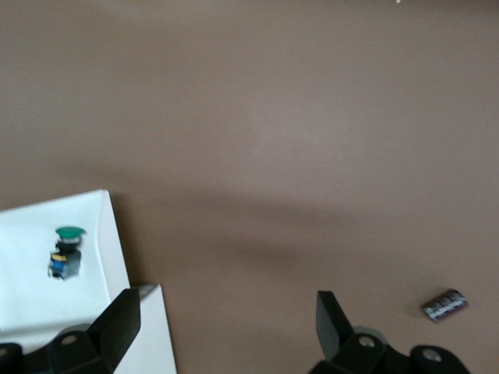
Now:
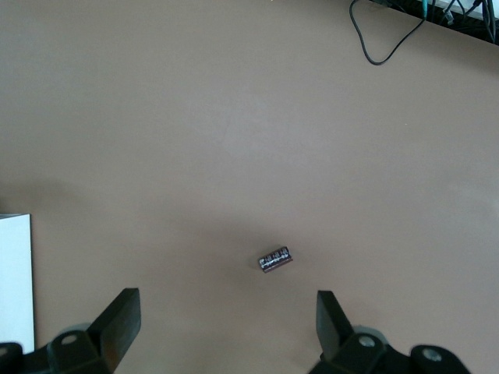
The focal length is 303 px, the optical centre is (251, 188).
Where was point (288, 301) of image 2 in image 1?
[465, 352]
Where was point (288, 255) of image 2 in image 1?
[463, 301]
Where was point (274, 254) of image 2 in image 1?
[443, 300]
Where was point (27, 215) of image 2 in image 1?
[159, 286]
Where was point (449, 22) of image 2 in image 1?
out of view
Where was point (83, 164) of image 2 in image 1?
[207, 224]
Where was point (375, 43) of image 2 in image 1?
out of view
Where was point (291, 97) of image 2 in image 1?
[437, 114]
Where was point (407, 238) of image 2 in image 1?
out of view
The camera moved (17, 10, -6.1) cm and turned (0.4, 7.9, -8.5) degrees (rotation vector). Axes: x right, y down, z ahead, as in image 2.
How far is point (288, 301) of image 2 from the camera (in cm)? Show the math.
In image 1: (465, 352)
Lens distortion: small
Without the rotation = (465, 352) rotated by (-0.4, -7.9, 8.5) degrees = (385, 367)
Parallax in x = 385 - 288 = 97 px
Pixels from centre = 385 - 251 = 134 px
Depth = (focal length × move right - pixels from centre × move ahead) / parallax = (303 × 17 - 134 × (-6.1)) / 97 = (5151 - (-817.4)) / 97 = 5968.4 / 97 = 61.5 cm
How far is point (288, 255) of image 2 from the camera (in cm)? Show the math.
In image 1: (463, 301)
Lens distortion: small
Without the rotation = (463, 301) rotated by (-0.4, -7.9, 8.5) degrees = (389, 320)
Parallax in x = 389 - 288 = 101 px
Pixels from centre = 389 - 251 = 138 px
Depth = (focal length × move right - pixels from centre × move ahead) / parallax = (303 × 17 - 138 × (-6.1)) / 101 = (5151 - (-841.8)) / 101 = 5992.8 / 101 = 59.3 cm
